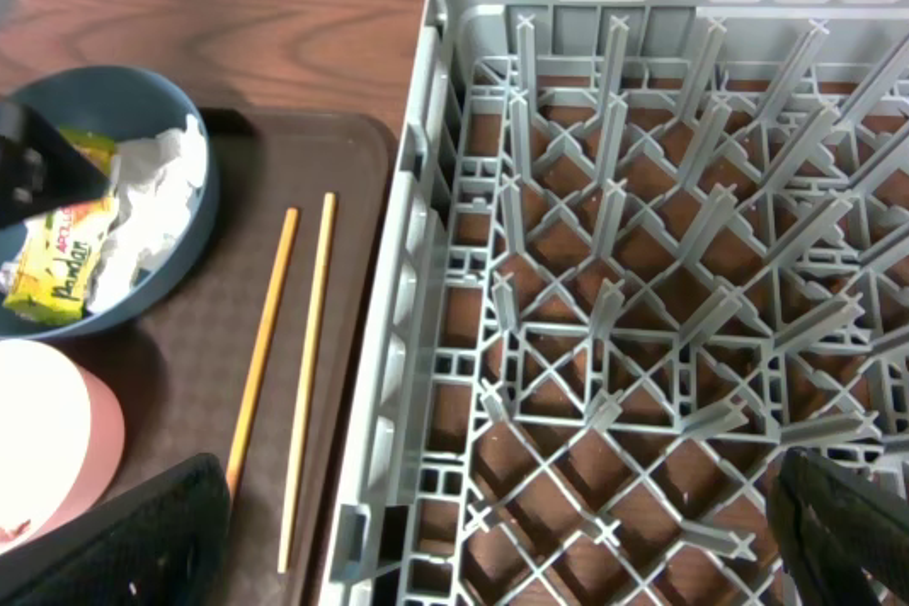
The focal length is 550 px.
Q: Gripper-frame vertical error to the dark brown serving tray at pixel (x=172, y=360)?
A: Down 11.5 centimeters
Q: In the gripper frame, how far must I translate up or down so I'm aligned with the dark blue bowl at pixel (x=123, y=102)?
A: Up 3.5 centimeters
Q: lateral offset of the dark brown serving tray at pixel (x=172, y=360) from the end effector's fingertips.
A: Left 20.9 centimeters
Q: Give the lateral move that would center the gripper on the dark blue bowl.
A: Left 26.6 centimeters
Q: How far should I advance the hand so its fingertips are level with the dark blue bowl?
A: Around 34.2 centimeters
